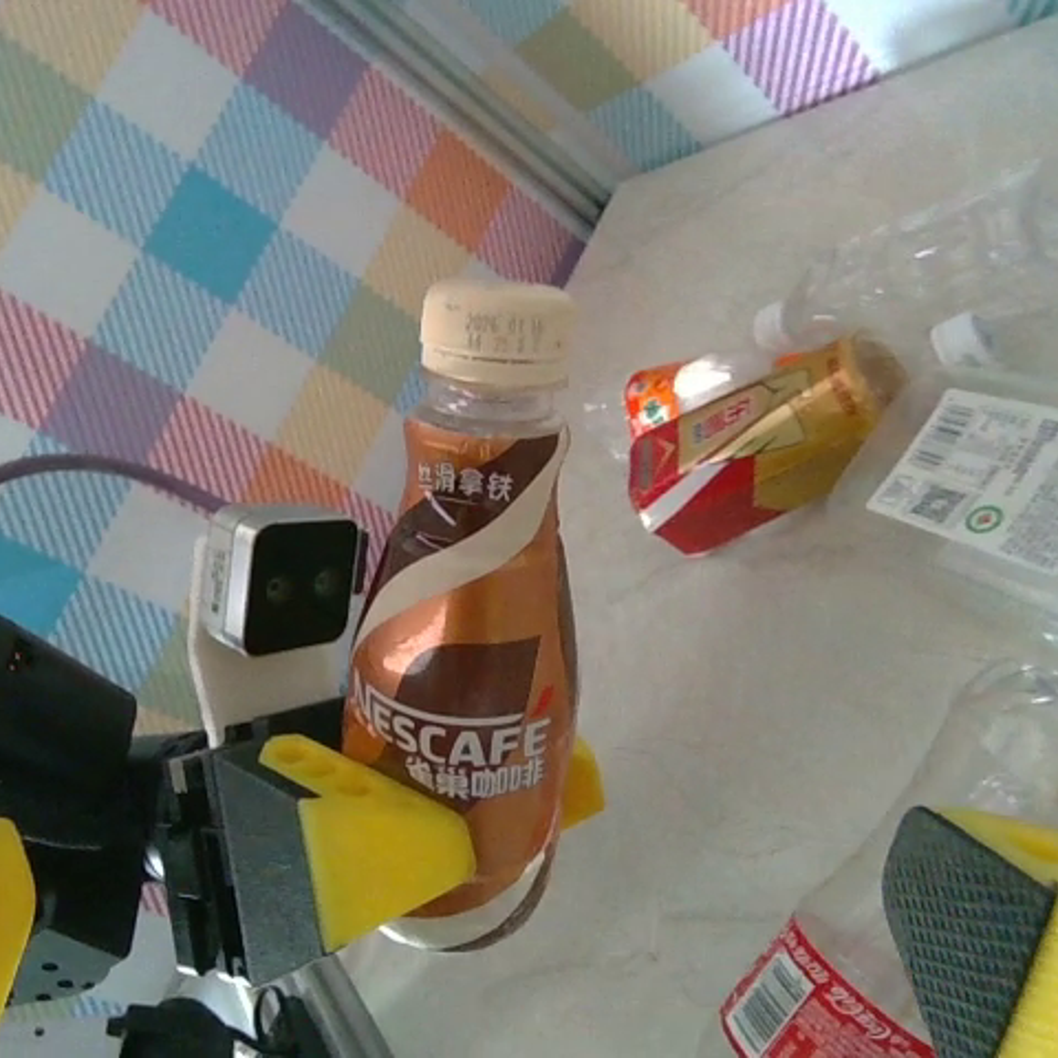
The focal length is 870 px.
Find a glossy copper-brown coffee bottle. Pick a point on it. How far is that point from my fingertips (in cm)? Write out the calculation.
Where the fingertips would meet: at (457, 858), depth: about 9.3 cm
Glossy copper-brown coffee bottle: at (466, 662), depth: about 19.2 cm
Ahead = object depth - fingertip depth = 19.2 - 9.3 = 9.9 cm
Right of the fingertips: about 0.3 cm
Down from the fingertips: about -0.6 cm
Total distance = sqrt(ahead^2 + right^2 + down^2) = sqrt(9.9^2 + 0.3^2 + (-0.6)^2) = 9.9 cm
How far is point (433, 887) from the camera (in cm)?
19.7
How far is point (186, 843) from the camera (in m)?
0.23
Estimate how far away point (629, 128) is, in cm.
76.1
